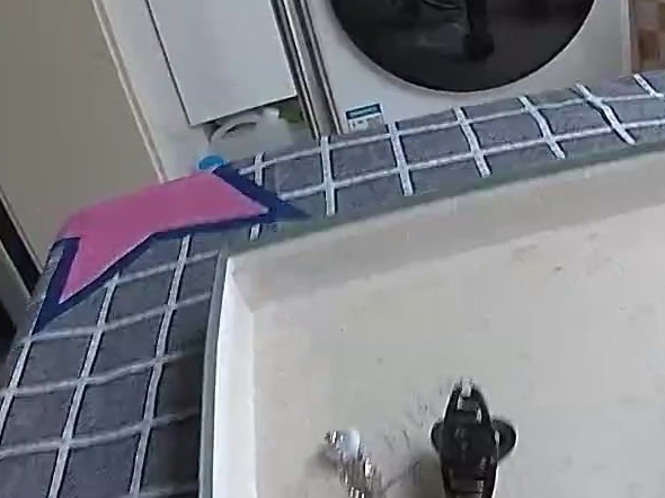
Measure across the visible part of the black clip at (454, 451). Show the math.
True span ≈ 2.1 cm
Edge pixels: (431, 442), (497, 468)
Apparent span = √((497 − 431)² + (468 − 442)²) = 71 px
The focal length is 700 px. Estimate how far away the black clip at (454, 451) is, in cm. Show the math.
Depth = focal length × true span ÷ apparent span = 700 × 2.1 ÷ 71 = 20.7 cm
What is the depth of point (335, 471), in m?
0.232
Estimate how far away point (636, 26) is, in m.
1.256
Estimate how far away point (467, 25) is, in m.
1.149
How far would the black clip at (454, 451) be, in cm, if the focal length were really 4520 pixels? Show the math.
Depth = focal length × true span ÷ apparent span = 4520 × 2.1 ÷ 71 = 133.7 cm
